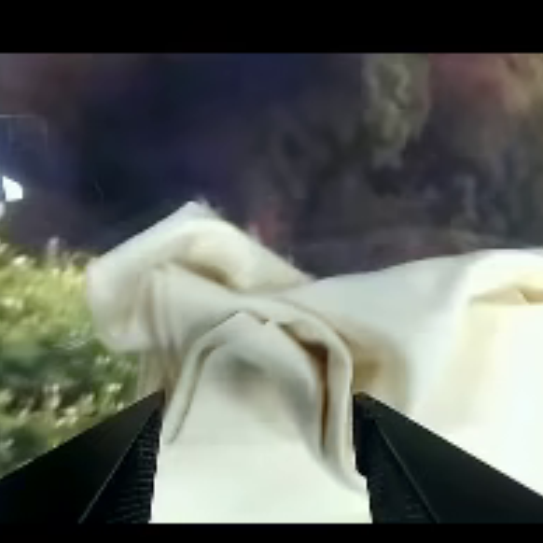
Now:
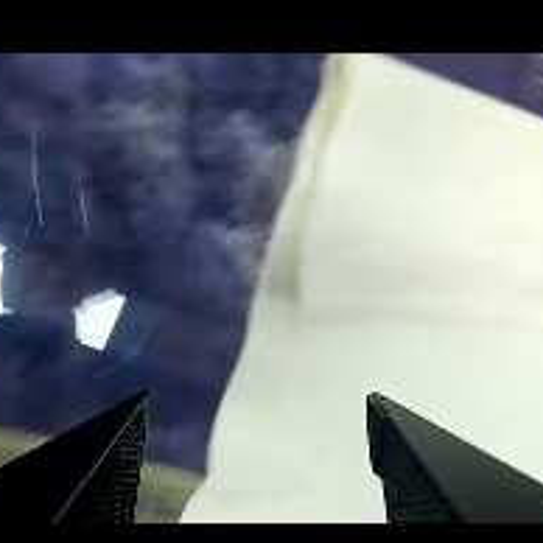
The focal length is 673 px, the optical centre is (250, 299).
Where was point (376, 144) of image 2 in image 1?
out of view
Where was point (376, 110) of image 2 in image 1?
out of view
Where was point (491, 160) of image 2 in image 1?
out of view
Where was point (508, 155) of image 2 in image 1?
out of view
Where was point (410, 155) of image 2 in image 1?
out of view
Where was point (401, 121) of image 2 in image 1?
out of view
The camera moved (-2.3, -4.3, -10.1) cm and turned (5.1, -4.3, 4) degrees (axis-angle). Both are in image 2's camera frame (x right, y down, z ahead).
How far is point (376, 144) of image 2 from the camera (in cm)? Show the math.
Match in image 1: out of view, so can't triangulate
Depth by eye ~ 30.7 cm
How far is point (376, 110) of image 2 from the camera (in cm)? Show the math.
Match in image 1: out of view, so can't triangulate
Depth by eye ~ 30.3 cm
